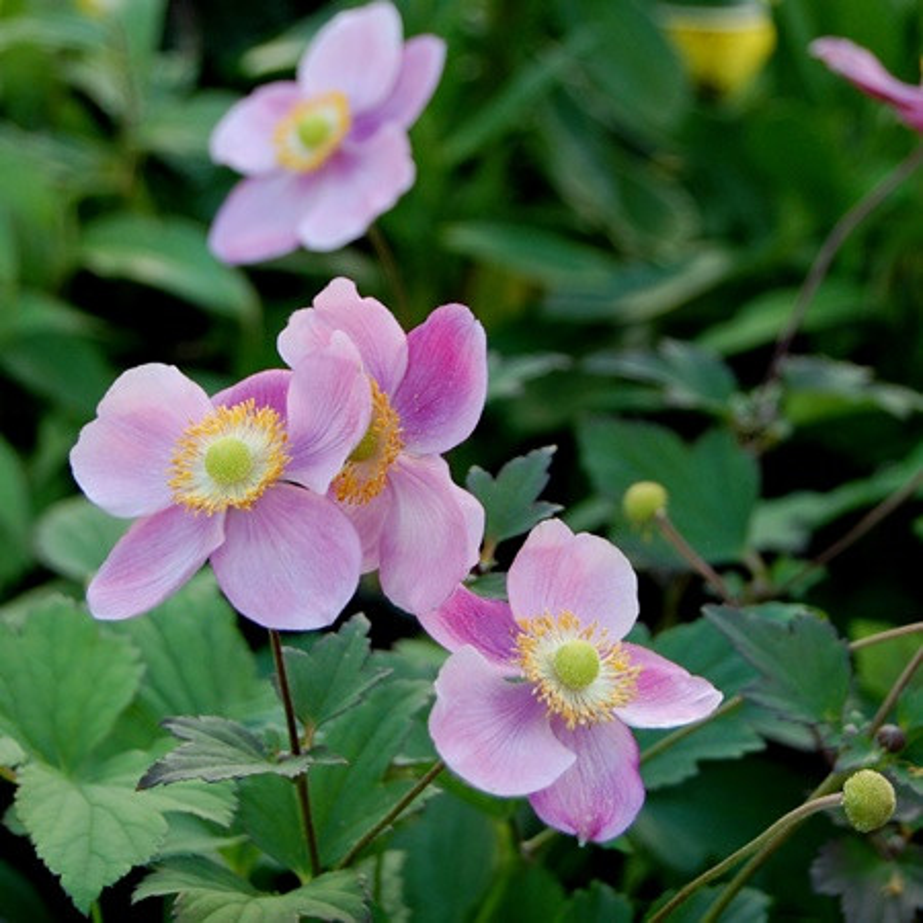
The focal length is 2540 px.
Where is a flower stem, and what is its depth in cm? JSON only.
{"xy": [296, 751], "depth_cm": 47.0}
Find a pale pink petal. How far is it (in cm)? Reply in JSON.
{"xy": [327, 413], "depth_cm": 46.2}
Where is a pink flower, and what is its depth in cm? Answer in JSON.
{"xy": [407, 439], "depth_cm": 47.9}
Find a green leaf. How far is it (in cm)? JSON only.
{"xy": [220, 753], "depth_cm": 46.2}
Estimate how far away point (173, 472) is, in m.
0.482
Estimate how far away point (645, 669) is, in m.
0.481
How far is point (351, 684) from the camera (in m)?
0.478
